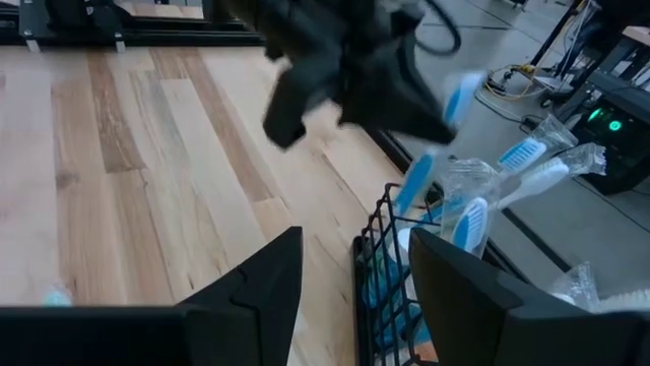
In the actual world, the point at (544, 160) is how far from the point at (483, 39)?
Somewhere around 181.9 inches.

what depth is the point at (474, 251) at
The camera is 6.9 inches from the point at (474, 251).

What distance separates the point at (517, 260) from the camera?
64.1 inches, roughly.

